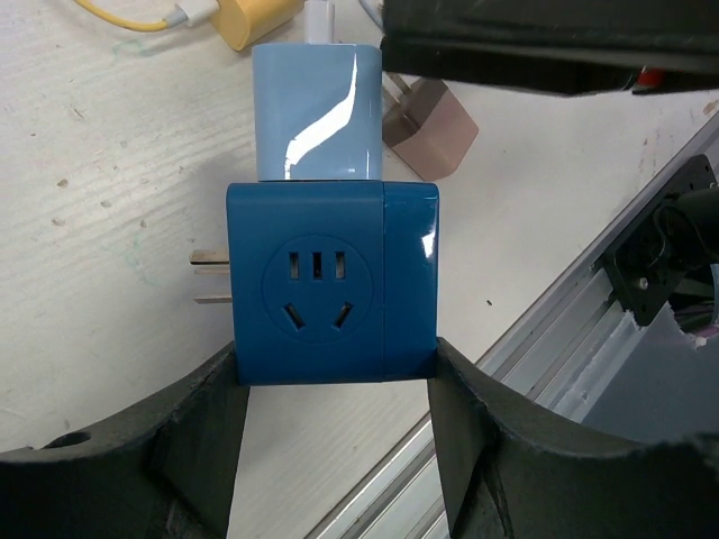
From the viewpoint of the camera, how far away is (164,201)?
18.7 cm

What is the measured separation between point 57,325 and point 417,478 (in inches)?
7.26

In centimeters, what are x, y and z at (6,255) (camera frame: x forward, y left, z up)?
(15.9, 13.2, 0.6)

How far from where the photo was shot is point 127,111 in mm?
183

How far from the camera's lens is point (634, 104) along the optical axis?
0.384 m

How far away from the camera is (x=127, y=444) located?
70mm

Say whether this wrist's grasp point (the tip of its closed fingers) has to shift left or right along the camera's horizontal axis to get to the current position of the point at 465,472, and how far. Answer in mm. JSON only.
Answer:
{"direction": "right", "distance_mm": 31}

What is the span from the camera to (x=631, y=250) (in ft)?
1.115

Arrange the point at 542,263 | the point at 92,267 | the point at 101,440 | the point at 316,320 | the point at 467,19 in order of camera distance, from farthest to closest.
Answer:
the point at 542,263 > the point at 92,267 > the point at 316,320 > the point at 467,19 > the point at 101,440

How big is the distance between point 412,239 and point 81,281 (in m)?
0.134

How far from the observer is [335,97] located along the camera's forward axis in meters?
0.134

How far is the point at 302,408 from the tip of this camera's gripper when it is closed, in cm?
7.7

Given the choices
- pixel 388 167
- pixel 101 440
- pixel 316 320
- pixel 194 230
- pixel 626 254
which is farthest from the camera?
pixel 626 254

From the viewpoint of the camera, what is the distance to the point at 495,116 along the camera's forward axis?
294mm

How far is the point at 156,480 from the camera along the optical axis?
0.251ft

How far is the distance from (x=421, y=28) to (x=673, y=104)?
44.5cm

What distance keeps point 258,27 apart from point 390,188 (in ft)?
0.425

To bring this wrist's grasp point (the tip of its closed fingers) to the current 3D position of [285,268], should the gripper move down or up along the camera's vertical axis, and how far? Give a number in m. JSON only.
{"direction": "up", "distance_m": 0.026}

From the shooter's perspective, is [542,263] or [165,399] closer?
[165,399]

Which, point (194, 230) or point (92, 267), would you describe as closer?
point (92, 267)

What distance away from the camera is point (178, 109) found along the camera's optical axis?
19.3cm

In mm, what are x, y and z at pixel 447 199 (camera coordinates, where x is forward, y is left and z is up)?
(266, -49, 45)

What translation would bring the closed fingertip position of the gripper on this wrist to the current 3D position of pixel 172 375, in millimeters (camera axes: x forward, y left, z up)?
(34, 73, -19)

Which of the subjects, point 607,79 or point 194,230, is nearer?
point 607,79

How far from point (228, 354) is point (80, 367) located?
0.269 ft

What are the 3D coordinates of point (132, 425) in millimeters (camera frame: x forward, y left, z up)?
(81, 44, -28)

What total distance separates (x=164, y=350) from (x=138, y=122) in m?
0.097
